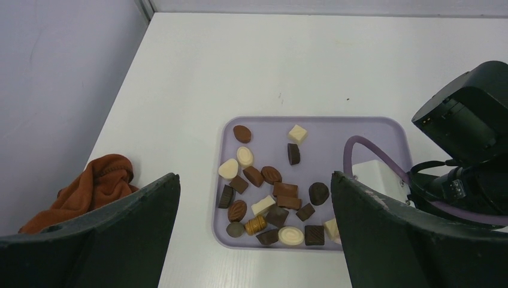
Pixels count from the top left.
<question>Robot self-check: advance 7 centimetres in gripper direction; still short of the brown cloth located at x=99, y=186? Write 1 for yes and 0 for no.</question>
<answer>1</answer>
<question>Robot self-check: advance 30 centimetres in gripper direction; still short of the lavender tray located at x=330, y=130? Write 1 for yes and 0 for no.</question>
<answer>0</answer>
<question>Robot self-check: advance 5.2 centimetres in gripper direction; still short of the chocolate located at x=318, y=189? Write 1 for yes and 0 for no.</question>
<answer>1</answer>
<question>For alignment with the brown cloth, what lateral step should the arm take?</question>
<answer>left by 22.4 centimetres</answer>
